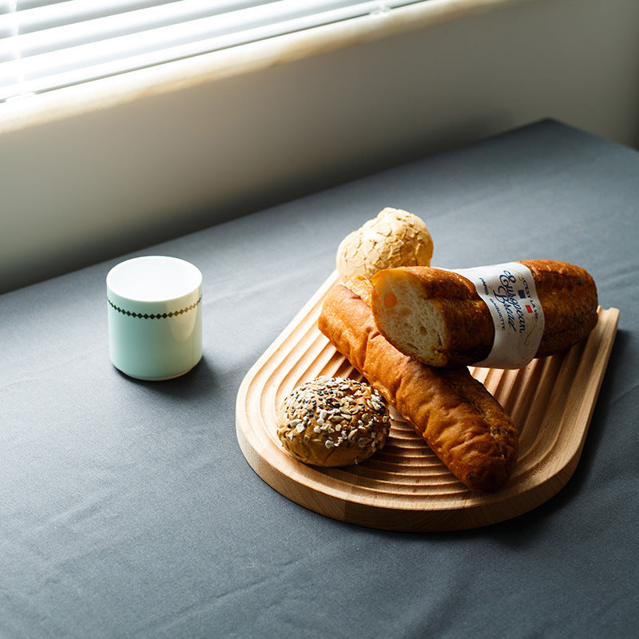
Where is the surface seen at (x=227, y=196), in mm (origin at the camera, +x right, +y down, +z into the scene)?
(-173, -230, 1466)

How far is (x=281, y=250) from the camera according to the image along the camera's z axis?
1.29 meters

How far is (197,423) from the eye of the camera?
917mm

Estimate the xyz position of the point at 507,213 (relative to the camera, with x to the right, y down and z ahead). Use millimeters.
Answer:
(341, -192, 1418)

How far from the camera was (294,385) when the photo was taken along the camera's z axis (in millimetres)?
939

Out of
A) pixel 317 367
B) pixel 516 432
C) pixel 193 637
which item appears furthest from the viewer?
pixel 317 367

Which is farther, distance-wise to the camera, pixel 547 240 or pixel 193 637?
pixel 547 240

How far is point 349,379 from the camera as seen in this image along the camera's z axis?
0.89 meters

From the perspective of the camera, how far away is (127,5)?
46.9 inches

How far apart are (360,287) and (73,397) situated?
0.39 m

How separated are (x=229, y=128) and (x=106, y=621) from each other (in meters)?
0.94

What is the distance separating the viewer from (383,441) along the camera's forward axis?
2.70 feet

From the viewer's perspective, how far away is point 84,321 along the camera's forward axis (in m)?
1.11

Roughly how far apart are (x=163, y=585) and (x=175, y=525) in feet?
0.25

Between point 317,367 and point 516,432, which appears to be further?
point 317,367

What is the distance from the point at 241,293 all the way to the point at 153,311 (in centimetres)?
30

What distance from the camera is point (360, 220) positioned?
4.53 feet

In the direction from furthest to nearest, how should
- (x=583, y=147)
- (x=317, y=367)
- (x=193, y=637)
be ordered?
(x=583, y=147), (x=317, y=367), (x=193, y=637)

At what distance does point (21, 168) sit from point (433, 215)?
69cm

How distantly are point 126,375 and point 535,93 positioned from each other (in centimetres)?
135

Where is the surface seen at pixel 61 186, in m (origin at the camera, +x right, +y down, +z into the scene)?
(-0.41, -0.21, 1.24)

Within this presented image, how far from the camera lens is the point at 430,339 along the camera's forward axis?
85 cm

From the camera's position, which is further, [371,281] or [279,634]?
[371,281]
